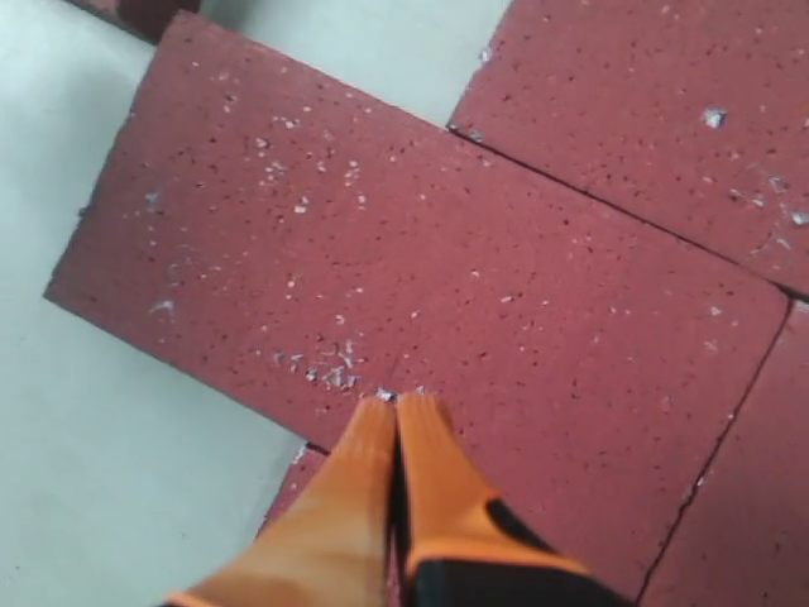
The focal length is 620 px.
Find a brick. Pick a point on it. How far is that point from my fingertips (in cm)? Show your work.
Where the fingertips would meet: at (399, 442), depth ≈ 12.0 cm
Brick: at (276, 215), depth ≈ 22.6 cm
Ahead = object depth - fingertip depth = 22.6 - 12.0 = 10.6 cm
Right of the fingertips ≈ -4.5 cm
Down from the fingertips ≈ -5.4 cm
Total distance = √(ahead² + right² + down²) = √(10.6² + (-4.5)² + (-5.4)²) = 12.7 cm
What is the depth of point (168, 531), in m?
0.283
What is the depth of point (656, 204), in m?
0.208
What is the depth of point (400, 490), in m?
0.098
